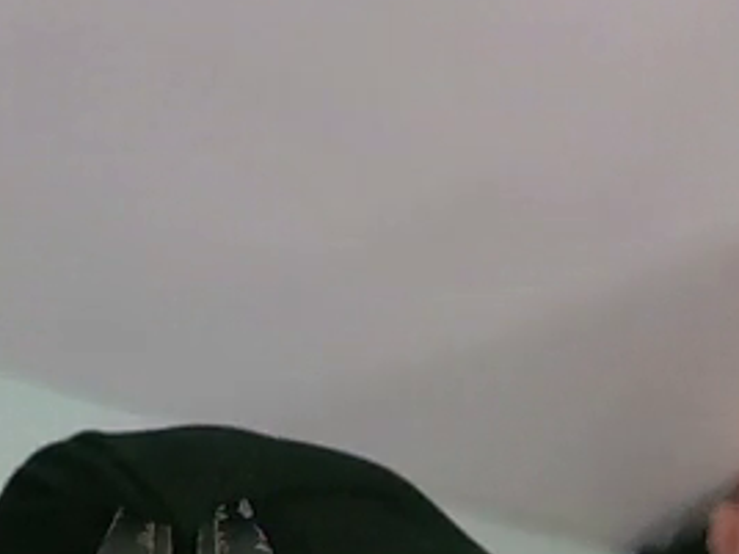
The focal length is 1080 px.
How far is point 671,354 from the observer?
884 millimetres

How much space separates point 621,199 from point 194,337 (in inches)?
13.21

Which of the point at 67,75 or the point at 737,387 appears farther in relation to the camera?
the point at 737,387

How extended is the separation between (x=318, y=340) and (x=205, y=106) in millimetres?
221

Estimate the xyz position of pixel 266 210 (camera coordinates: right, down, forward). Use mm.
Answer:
(-77, -48, 791)

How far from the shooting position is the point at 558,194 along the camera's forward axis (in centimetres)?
79.0

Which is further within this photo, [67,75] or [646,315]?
[646,315]

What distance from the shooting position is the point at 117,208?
0.79 metres

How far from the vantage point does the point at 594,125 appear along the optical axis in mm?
758

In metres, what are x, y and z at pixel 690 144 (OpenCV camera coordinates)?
(0.210, -0.086, 0.770)

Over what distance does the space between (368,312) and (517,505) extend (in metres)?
0.26

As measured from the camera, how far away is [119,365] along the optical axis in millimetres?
875

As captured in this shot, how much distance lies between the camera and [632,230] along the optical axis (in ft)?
2.66

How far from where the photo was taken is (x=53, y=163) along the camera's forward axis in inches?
29.97

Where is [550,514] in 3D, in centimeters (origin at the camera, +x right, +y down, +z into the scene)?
(16.1, 21.6, 99.5)

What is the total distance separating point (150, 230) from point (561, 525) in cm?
47.6

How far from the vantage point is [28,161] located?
0.76 m

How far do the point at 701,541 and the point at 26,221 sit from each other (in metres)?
0.68

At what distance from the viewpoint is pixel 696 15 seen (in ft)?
2.34

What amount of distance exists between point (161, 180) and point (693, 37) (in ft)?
1.18
